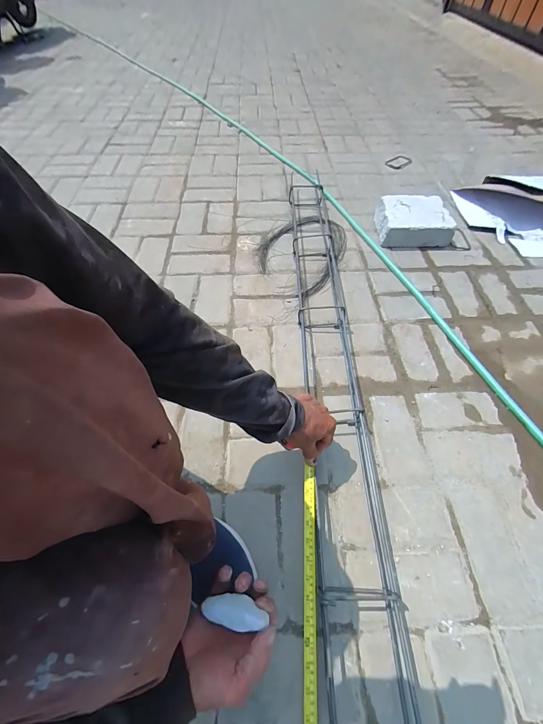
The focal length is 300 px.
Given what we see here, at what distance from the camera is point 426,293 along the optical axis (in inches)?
34.83

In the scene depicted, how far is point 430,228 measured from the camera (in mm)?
953

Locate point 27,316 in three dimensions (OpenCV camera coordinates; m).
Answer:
(-0.106, -0.020, 0.129)

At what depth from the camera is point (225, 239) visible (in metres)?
1.06

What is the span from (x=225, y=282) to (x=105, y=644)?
84.3 centimetres

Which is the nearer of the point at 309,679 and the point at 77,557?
the point at 77,557

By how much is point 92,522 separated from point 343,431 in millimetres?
520

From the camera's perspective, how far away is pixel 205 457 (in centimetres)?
62.3

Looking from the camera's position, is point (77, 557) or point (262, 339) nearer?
point (77, 557)

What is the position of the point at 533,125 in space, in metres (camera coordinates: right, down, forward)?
(1.378, -1.245, 1.558)

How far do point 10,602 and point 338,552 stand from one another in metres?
0.46

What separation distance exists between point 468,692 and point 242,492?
43.3cm

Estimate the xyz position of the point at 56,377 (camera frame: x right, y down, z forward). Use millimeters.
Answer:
(-99, 7, 136)

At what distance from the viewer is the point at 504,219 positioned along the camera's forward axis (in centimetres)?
105.5

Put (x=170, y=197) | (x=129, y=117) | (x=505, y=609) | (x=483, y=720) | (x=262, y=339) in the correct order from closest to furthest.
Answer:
(x=483, y=720)
(x=505, y=609)
(x=262, y=339)
(x=170, y=197)
(x=129, y=117)

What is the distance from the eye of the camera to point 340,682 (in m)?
0.43

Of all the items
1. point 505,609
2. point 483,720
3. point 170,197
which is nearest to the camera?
point 483,720

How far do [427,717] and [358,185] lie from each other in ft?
5.13

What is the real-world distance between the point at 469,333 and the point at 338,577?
67.7 cm

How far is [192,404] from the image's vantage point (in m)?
0.42

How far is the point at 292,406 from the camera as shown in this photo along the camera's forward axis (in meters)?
0.46

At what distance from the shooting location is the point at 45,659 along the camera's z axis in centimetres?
22.4

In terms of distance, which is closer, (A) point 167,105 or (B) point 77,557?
(B) point 77,557
